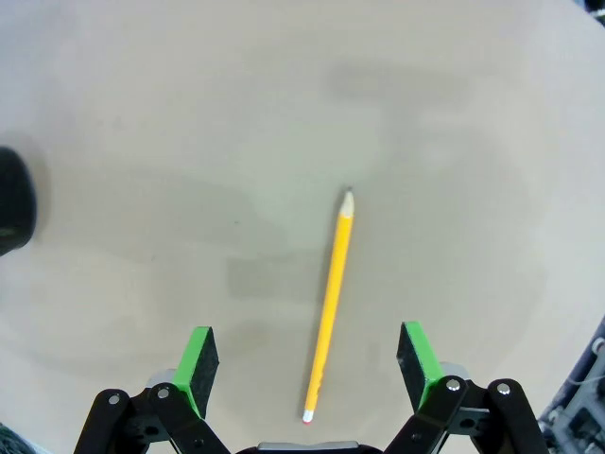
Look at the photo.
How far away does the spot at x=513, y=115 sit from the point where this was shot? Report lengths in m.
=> I'd say 0.177 meters.
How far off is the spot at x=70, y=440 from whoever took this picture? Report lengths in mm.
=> Maybe 282 millimeters.
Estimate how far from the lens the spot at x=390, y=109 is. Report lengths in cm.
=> About 17.9 centimeters from the camera.
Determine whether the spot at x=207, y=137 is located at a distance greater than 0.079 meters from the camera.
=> yes
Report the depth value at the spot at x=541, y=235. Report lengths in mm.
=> 201 millimeters or so.
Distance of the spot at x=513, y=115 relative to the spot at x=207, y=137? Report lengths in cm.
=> Approximately 18.5 centimeters.
